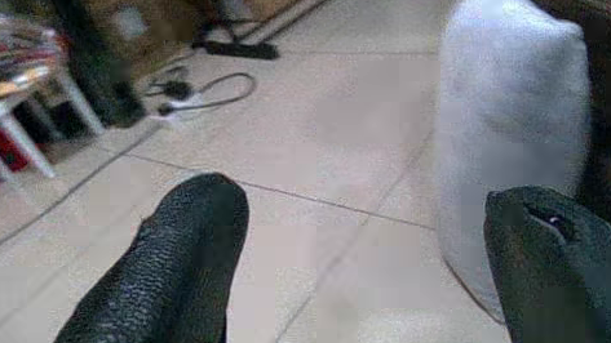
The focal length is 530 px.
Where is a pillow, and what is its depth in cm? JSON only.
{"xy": [513, 106], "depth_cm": 55.3}
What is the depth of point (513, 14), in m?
0.551
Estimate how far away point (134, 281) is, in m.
0.064
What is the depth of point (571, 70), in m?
0.517
